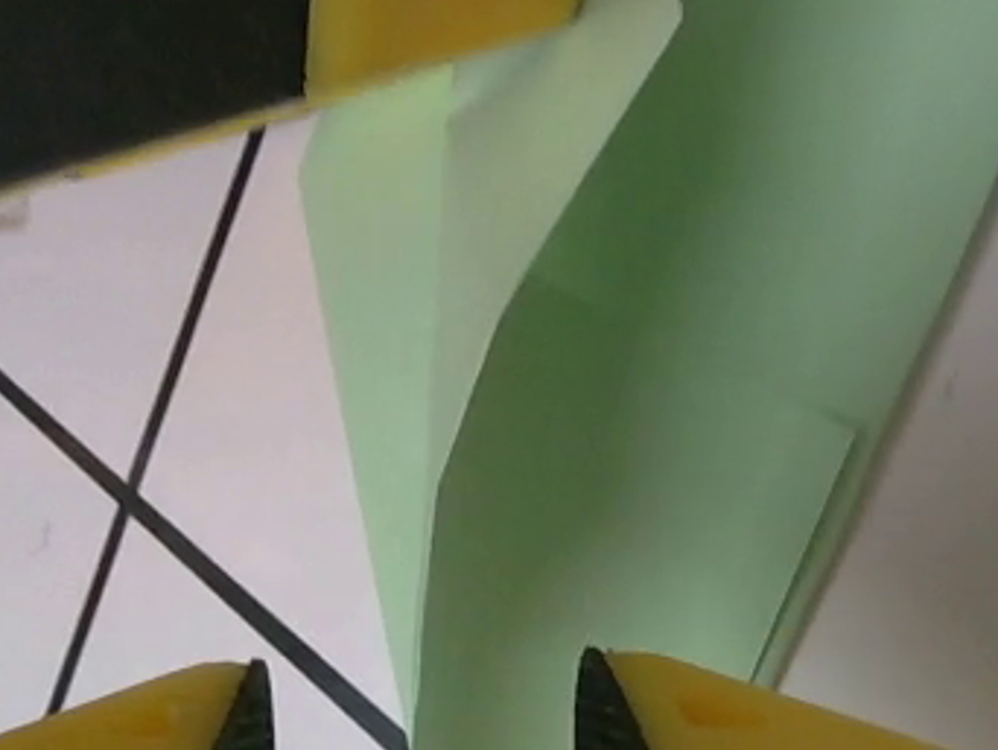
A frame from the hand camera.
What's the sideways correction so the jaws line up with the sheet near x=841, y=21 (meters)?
Right: 0.046 metres.

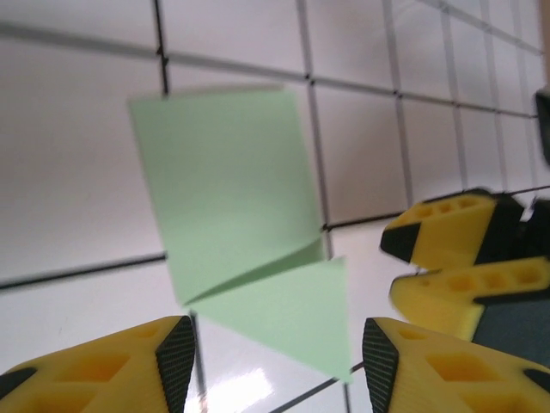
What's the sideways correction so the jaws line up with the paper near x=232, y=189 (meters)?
Left: 0.025 metres.

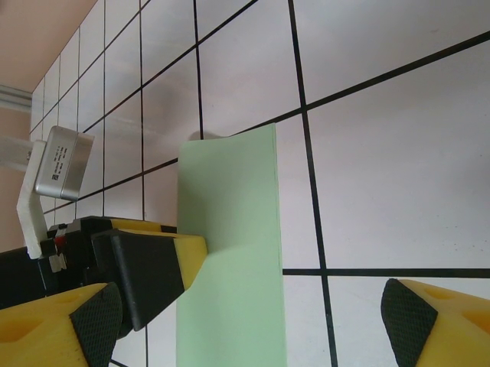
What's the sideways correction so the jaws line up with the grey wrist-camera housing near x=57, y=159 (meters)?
Left: 0.113 metres.

